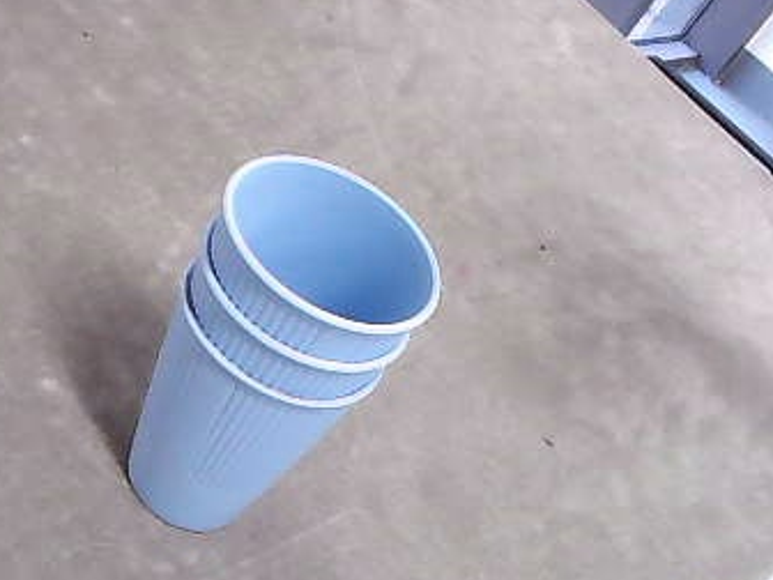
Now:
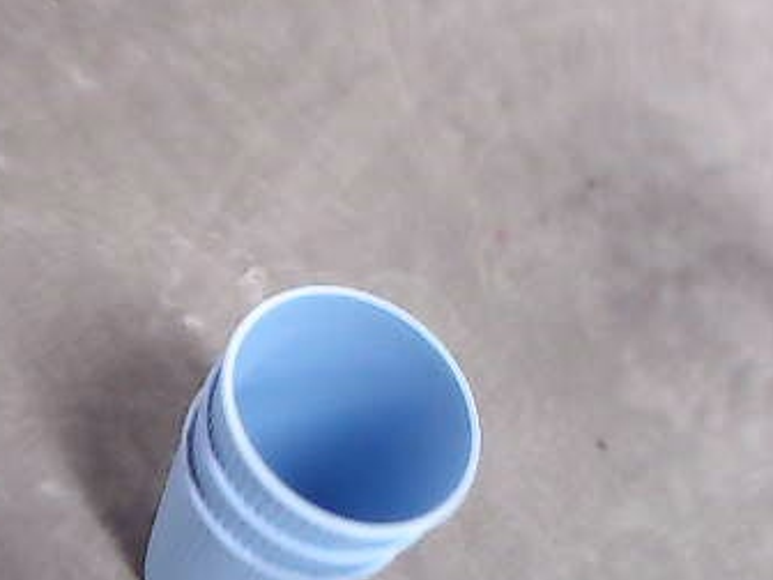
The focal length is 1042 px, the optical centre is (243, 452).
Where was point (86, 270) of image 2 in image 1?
[95, 230]
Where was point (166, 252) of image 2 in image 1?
[167, 229]
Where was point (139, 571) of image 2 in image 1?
[124, 463]
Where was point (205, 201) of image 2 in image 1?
[204, 199]
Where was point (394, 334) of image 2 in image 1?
[371, 211]
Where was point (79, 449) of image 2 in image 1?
[77, 361]
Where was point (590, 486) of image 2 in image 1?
[537, 470]
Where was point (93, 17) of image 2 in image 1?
[118, 55]
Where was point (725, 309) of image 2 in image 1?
[661, 357]
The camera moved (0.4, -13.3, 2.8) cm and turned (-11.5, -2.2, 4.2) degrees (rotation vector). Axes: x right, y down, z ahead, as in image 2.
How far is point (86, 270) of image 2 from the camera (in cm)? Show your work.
In image 1: (95, 230)
Lens distortion: small
With the camera's turn undone = (95, 230) rotated by (11.5, 2.2, -4.2) degrees = (103, 11)
Shift in y = 11 - 270 = -259 px
Pixels from centre = 11 - 452 = -441 px
Depth = (focal length × move down - pixels from centre × move ahead) / shift = (1042 × (-13.3) - (-441) × 2.8) / (-259) = (-13858.6 - (-1234.8)) / (-259) = -12623.8 / (-259) = 48.7 cm
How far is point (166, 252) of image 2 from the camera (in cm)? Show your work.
In image 1: (167, 229)
Lens distortion: small
With the camera's turn undone = (167, 229) rotated by (11.5, 2.2, -4.2) degrees = (178, 4)
Shift in y = 4 - 252 = -248 px
Pixels from centre = 4 - 452 = -448 px
Depth = (focal length × move down - pixels from centre × move ahead) / shift = (1042 × (-13.3) - (-448) × 2.8) / (-248) = (-13858.6 - (-1254.4)) / (-248) = -12604.2 / (-248) = 50.8 cm
